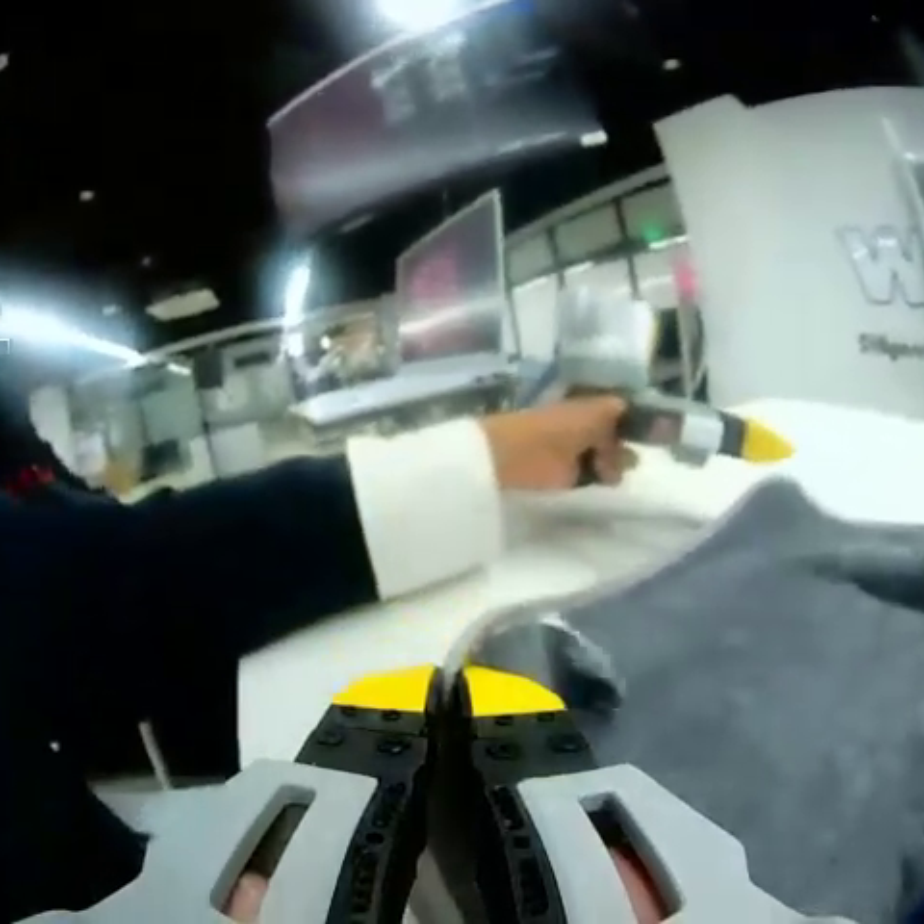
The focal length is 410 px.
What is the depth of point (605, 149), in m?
2.49
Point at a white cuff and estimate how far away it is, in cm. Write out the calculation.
Position in the image: (410, 509)
Opposite edges: (361, 521), (498, 493)
Size in pixels = √((498 - 361)² + (521 - 493)²) = 140 px
True size ≈ 8.4 cm
Depth = focal length × true size / size in pixels = 410 × 8.4 / 140 = 24.6 cm
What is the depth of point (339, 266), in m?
4.14
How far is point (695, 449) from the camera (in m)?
0.23
